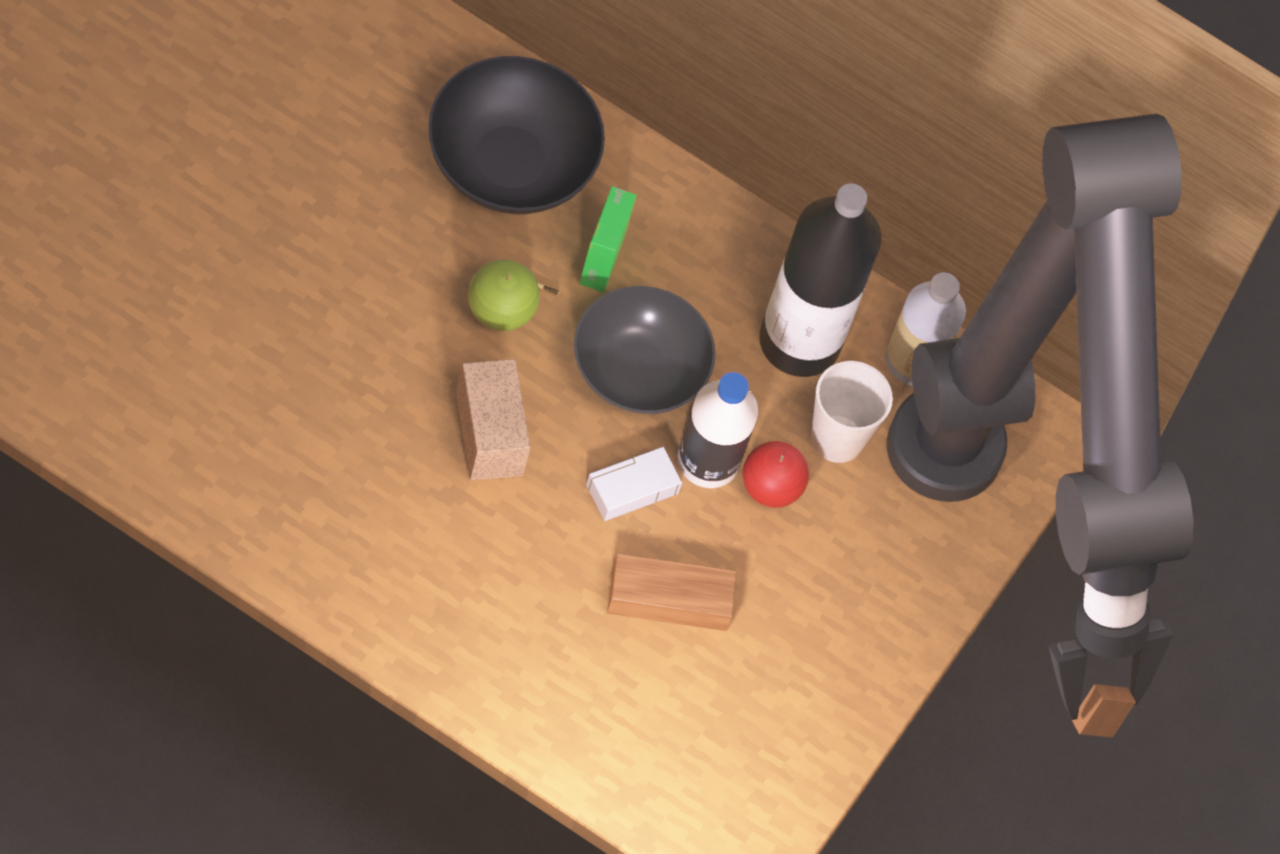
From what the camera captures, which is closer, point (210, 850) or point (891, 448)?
point (891, 448)

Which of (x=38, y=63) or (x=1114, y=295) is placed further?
(x=38, y=63)

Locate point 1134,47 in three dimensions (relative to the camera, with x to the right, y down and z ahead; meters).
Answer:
(0.527, -0.404, 5.340)

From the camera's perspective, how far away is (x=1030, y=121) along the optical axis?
5.560 meters

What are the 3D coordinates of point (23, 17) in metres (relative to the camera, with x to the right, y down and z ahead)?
(-0.654, -0.435, 5.319)

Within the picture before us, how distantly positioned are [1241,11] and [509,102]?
1435 millimetres

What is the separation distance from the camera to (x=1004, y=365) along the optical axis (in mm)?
4954

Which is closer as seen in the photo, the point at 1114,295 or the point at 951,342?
the point at 1114,295

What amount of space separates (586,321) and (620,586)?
0.993 feet

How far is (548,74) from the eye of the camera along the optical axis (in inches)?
209.67

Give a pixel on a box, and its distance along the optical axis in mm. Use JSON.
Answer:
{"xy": [607, 239], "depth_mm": 5190}

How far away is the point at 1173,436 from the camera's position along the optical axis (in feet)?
20.152

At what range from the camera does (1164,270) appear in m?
5.633

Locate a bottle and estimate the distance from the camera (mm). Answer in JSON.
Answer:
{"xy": [718, 431], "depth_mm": 5075}

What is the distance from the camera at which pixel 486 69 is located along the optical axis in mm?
5318

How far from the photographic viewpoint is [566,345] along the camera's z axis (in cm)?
523.4

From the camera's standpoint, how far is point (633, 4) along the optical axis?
5849 millimetres

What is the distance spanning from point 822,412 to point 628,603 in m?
0.282

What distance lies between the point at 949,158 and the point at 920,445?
61.3 cm
